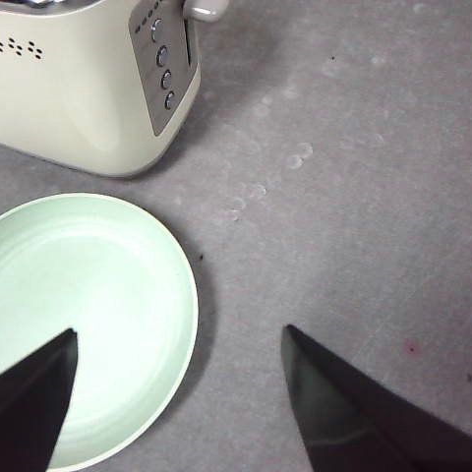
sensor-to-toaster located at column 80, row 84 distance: 27.9 centimeters
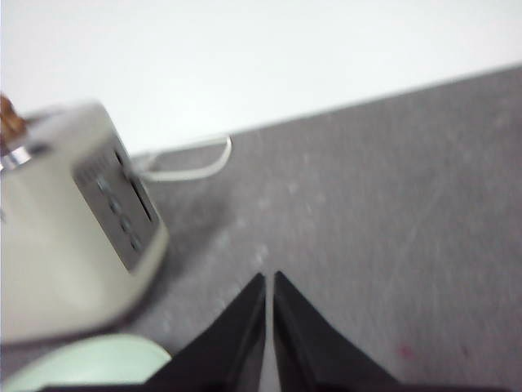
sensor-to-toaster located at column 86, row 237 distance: 30.6 centimeters
